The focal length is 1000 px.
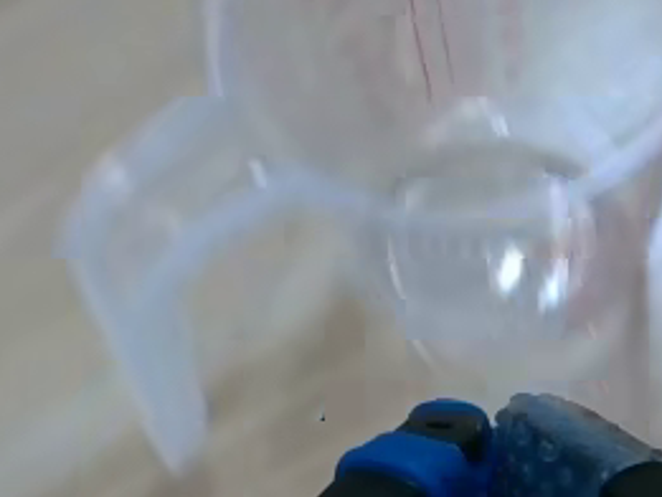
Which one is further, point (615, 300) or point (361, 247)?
point (361, 247)

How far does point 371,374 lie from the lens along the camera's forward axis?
0.793 feet

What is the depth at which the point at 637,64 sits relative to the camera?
0.239 m

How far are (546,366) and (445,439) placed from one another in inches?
4.82

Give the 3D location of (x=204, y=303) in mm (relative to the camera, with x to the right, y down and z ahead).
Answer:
(-32, 15, 262)

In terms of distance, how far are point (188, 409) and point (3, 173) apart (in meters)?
0.103

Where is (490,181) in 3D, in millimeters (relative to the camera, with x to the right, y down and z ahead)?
(41, -17, 261)

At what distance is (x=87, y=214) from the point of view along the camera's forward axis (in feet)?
0.610

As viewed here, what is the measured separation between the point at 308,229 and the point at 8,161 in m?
0.095

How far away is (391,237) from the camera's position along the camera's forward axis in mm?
259

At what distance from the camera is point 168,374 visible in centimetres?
23.9

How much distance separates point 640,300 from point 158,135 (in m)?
0.121

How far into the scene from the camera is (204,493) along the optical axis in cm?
23.6

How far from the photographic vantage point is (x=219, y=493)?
0.770 ft

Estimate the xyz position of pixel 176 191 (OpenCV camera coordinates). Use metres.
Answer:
(-0.027, -0.010, 0.184)

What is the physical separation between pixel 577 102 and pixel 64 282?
5.63 inches

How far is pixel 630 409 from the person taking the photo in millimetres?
223

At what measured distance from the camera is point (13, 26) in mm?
327

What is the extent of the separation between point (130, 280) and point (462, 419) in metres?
0.090
